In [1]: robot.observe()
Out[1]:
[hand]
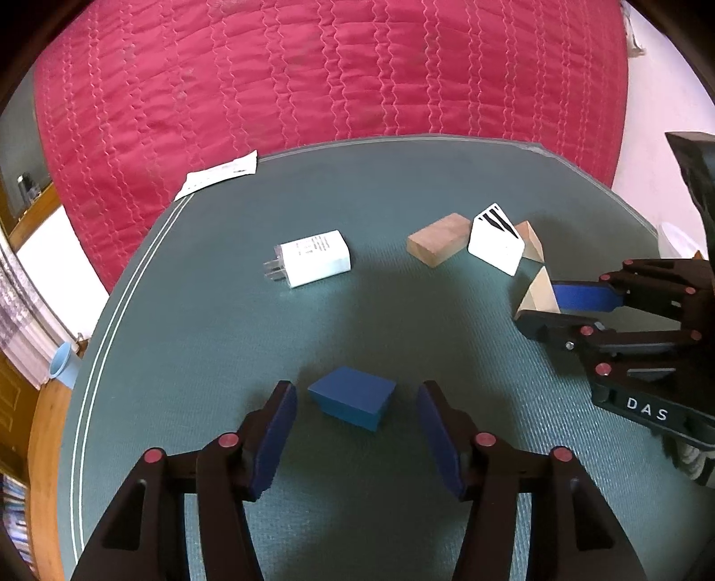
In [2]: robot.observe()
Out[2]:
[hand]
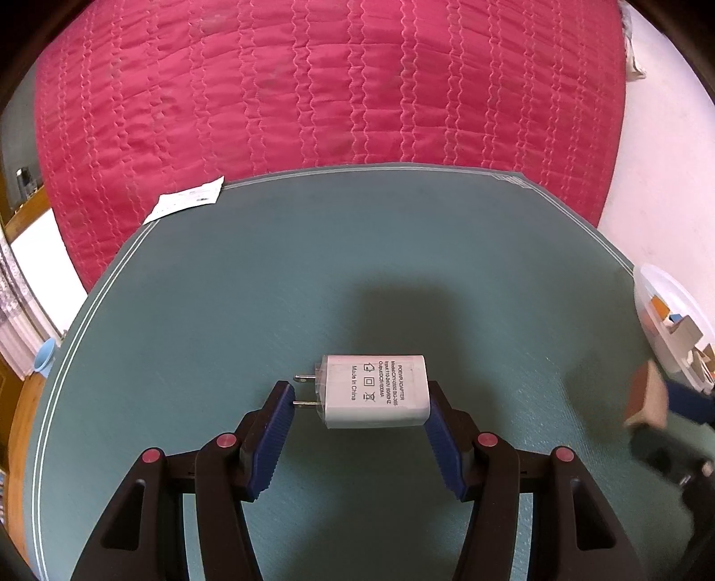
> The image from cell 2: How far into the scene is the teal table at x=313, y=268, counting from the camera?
The distance between the camera and the teal table at x=313, y=268 comes out to 240 mm.
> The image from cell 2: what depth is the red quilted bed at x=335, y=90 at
Relative to the camera, the red quilted bed at x=335, y=90 sits at a depth of 387 mm.
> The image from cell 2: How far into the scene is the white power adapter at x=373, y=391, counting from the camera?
The depth of the white power adapter at x=373, y=391 is 110 mm.
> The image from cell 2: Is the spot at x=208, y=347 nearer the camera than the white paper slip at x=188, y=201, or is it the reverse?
In the comparison between the spot at x=208, y=347 and the white paper slip at x=188, y=201, the closer to the camera is the spot at x=208, y=347.
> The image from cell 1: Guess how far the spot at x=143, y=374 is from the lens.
The spot at x=143, y=374 appears at a camera distance of 147 mm.
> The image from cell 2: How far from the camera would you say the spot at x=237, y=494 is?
Relative to the camera, the spot at x=237, y=494 sits at a depth of 62 mm.
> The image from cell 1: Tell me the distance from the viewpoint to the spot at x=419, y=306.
From the look of it, the spot at x=419, y=306 is 167 mm from the camera.
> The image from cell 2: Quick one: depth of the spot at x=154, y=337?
Seen from the camera, the spot at x=154, y=337 lies at a depth of 184 mm.
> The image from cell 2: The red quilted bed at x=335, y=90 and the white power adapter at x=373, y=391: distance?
The vector from the red quilted bed at x=335, y=90 to the white power adapter at x=373, y=391 has a length of 530 mm.
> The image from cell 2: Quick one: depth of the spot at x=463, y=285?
The spot at x=463, y=285 sits 224 mm from the camera.
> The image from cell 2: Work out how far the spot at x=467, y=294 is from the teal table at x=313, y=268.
Measured point to point, the spot at x=467, y=294 and the teal table at x=313, y=268 are 134 mm apart.
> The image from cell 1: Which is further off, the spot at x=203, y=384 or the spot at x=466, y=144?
Between the spot at x=203, y=384 and the spot at x=466, y=144, the object deeper in the scene is the spot at x=466, y=144.
